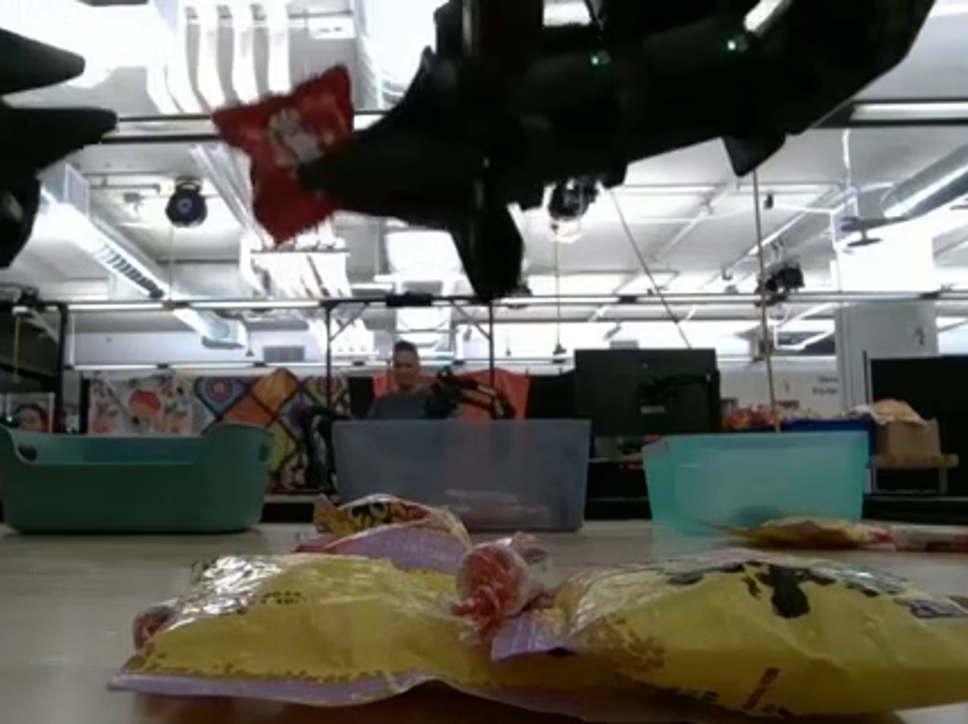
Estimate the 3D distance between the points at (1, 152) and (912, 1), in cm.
41.8
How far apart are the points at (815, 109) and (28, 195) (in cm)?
42.2
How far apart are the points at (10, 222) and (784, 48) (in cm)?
40.3
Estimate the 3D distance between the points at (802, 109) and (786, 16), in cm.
4.8
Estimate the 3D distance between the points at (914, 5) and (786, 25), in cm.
5.4
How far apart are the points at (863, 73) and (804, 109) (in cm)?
3.2
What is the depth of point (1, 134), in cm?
34.8
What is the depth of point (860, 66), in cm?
32.6
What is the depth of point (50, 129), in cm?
34.3
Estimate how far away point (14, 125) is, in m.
0.349
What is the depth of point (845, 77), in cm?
33.5
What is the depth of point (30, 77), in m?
0.310
